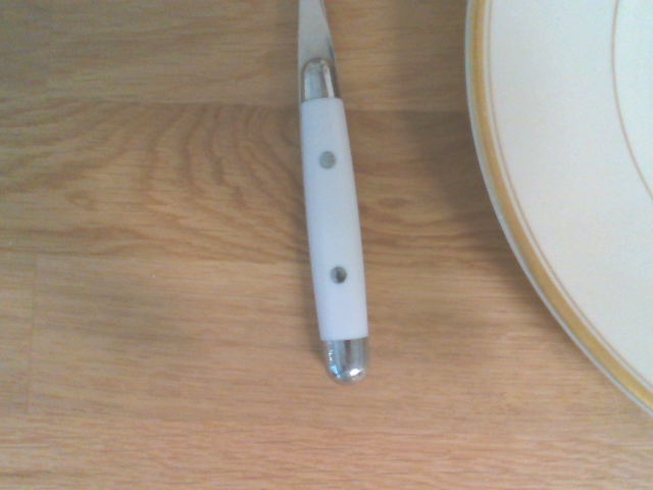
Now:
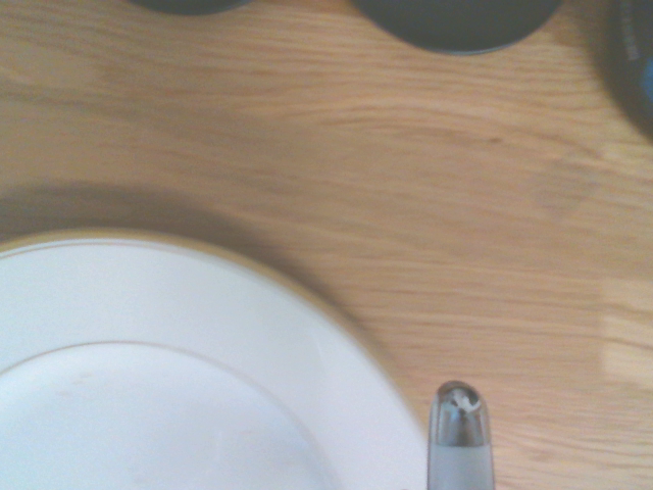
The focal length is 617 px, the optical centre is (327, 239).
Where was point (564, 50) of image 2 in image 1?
out of view
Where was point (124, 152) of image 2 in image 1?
out of view
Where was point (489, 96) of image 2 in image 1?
out of view
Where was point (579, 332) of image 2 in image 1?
out of view
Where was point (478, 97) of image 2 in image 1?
out of view
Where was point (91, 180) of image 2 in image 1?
out of view
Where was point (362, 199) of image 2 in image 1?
out of view
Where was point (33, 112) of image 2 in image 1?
out of view
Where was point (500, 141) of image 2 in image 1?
out of view
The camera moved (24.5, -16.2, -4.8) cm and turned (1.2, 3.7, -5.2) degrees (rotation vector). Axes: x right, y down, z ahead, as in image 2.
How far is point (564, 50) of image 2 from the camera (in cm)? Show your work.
Same point in image 1: out of view, so can't triangulate
Depth ≈ 26.0 cm
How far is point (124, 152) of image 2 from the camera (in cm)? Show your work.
Same point in image 1: out of view, so can't triangulate
Depth ≈ 24.8 cm
